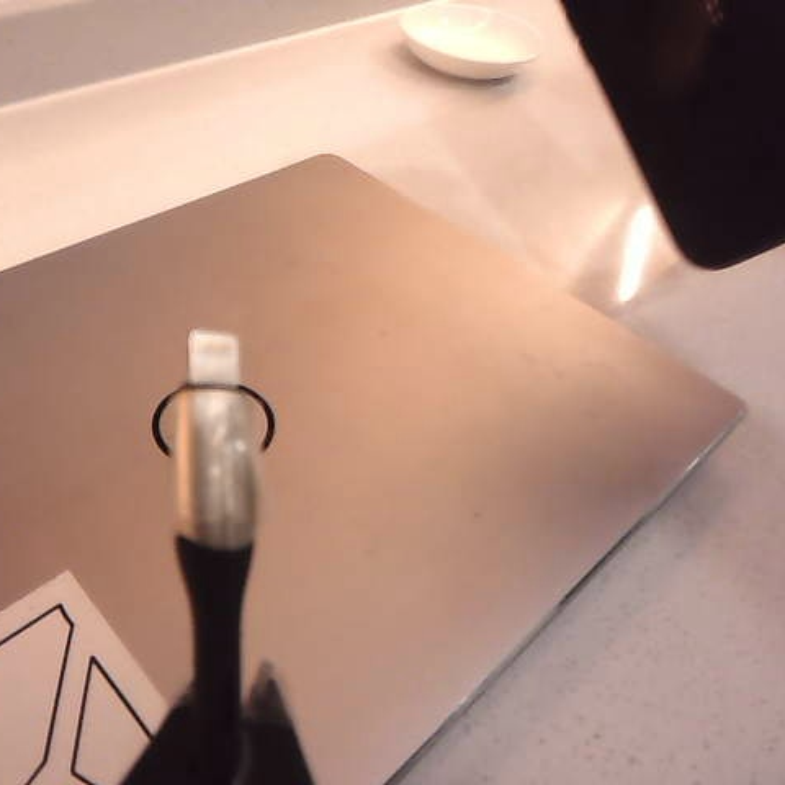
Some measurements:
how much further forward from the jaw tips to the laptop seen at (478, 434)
Still 5.9 in.
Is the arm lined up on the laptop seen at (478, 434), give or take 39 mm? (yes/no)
no
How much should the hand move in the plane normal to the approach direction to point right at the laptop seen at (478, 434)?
You'd move 2.6 in right and 2.2 in down.
